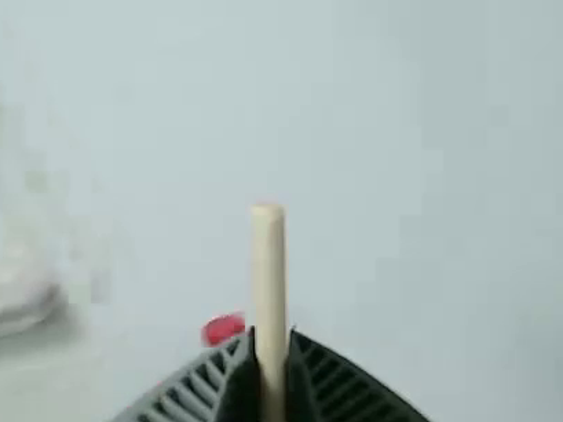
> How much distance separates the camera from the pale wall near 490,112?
around 17 inches
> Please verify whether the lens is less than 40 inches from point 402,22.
yes
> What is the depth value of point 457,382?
around 20 inches
